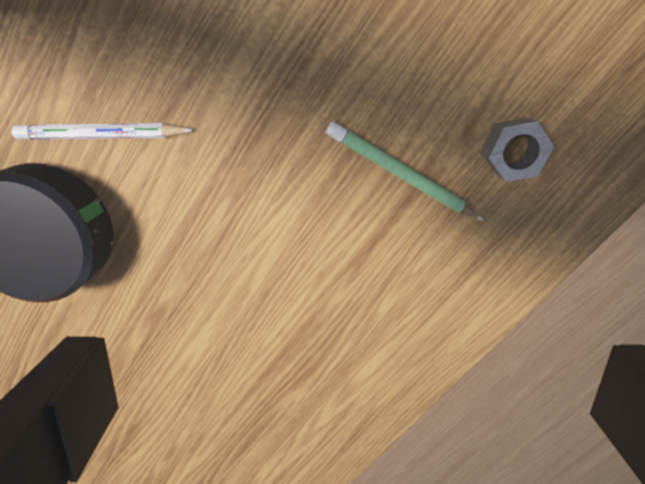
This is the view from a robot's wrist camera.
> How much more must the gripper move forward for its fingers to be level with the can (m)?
0.168 metres more.
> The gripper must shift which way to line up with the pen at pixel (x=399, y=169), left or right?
That's right.
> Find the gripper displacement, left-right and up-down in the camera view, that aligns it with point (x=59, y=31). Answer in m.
Translate 0.156 metres to the left and 0.075 metres up.
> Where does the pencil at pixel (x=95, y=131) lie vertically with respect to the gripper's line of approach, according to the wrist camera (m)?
Moving 0.021 metres up aligns it.
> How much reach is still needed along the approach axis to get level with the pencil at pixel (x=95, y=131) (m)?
Around 0.195 metres forward.
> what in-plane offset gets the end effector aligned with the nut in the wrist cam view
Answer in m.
0.119 metres to the right and 0.008 metres up to line up with the nut.
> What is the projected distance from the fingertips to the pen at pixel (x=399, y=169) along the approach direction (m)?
The pen at pixel (x=399, y=169) is 0.189 metres ahead.
